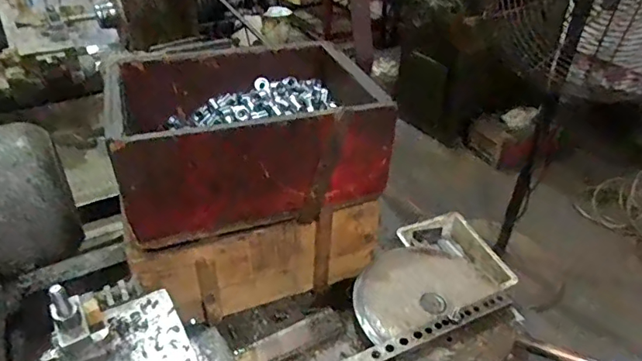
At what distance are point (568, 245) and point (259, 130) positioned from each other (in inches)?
70.27

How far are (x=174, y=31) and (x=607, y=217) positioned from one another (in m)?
1.910

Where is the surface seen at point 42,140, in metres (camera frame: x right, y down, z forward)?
(-0.352, -0.050, 0.609)

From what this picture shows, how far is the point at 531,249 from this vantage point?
1873 millimetres

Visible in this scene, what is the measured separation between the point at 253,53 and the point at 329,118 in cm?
23.2

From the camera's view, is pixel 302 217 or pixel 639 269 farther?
pixel 639 269

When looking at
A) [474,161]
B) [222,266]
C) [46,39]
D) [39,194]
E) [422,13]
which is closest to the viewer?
[39,194]

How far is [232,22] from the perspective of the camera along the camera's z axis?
132.6cm

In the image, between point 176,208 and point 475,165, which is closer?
point 176,208

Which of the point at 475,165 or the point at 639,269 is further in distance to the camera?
the point at 475,165

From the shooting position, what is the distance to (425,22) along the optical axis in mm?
2304

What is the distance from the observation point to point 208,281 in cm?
66.5

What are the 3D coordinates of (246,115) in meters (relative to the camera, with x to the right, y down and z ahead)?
(-0.107, -0.093, 0.691)

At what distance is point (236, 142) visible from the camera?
1.847 feet

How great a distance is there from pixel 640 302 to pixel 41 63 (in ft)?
6.651

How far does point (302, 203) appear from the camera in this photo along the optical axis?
0.649 meters

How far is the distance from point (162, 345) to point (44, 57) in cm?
84.6

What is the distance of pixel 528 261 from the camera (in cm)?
178.4

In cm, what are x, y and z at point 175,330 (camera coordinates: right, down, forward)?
(-14.4, 14.9, 47.7)

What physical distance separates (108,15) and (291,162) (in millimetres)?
833

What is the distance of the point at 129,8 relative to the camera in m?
1.159

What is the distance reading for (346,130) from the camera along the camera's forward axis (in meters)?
0.604

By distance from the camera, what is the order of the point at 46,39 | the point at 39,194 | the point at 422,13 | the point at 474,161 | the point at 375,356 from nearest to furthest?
1. the point at 375,356
2. the point at 39,194
3. the point at 46,39
4. the point at 422,13
5. the point at 474,161
